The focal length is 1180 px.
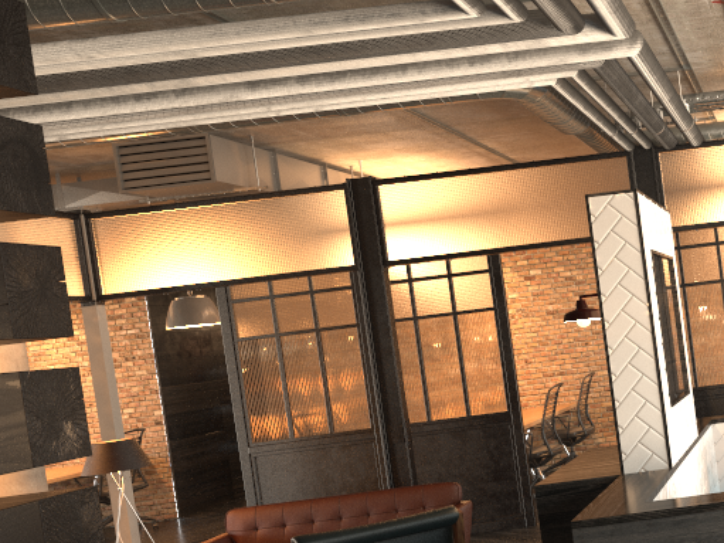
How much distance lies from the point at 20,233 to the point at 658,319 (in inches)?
191

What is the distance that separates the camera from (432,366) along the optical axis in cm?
994

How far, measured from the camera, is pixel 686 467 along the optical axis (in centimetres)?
583

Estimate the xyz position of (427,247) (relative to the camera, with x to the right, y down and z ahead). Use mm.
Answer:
(431, -176, 8879)

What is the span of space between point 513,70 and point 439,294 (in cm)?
442

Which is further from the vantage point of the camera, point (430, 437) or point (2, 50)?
point (430, 437)

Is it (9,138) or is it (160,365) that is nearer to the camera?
(9,138)

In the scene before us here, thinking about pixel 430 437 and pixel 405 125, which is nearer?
pixel 405 125

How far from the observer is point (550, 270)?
1340 centimetres

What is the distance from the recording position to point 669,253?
249 inches

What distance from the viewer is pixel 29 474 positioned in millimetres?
8951

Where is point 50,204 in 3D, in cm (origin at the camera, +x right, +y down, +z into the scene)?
(-90, -20, 448)

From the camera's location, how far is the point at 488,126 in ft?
30.5

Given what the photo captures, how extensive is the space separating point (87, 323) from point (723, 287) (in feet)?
14.6

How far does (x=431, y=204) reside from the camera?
8873 millimetres

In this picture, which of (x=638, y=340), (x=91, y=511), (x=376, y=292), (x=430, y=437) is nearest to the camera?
(x=91, y=511)

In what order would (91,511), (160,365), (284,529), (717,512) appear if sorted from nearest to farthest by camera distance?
1. (717,512)
2. (91,511)
3. (284,529)
4. (160,365)

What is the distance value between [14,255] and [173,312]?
7427mm

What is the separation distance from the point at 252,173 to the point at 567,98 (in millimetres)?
3299

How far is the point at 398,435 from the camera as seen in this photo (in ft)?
29.2

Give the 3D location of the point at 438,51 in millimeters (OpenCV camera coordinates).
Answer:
(304, -911, 5245)

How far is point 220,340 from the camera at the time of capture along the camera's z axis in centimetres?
1623

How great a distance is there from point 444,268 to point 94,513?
5767 mm
